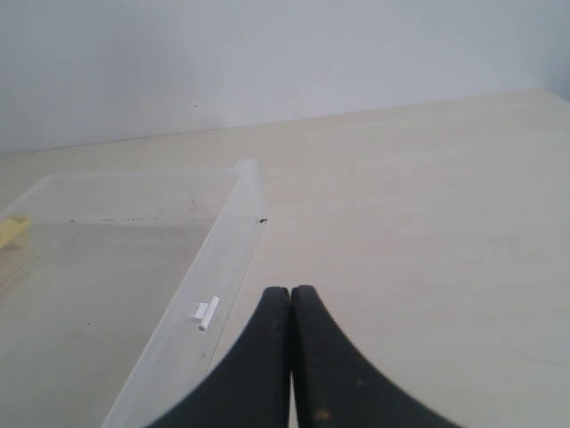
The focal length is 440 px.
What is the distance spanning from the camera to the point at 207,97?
2.215 ft

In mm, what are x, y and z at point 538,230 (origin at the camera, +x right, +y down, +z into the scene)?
(236, 31, 410)

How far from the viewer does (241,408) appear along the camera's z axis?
0.214 feet

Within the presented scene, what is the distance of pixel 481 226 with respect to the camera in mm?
425

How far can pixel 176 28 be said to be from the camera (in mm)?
615

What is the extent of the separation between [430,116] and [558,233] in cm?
29.2

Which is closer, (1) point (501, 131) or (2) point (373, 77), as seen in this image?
(1) point (501, 131)

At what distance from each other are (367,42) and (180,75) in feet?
0.910

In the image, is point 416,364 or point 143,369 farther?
point 416,364

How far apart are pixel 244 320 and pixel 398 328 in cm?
12.2

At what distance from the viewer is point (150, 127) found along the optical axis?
70.0 centimetres

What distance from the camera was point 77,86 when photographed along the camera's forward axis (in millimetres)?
657

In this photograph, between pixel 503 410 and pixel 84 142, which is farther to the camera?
pixel 84 142

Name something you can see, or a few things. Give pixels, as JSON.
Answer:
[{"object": "clear box", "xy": [227, 242]}]

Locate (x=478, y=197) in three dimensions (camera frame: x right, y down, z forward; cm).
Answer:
(20.5, 0.1, 46.6)

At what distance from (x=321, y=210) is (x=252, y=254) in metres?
0.096

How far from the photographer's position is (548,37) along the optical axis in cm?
64.0

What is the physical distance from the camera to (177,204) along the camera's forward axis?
47.7cm
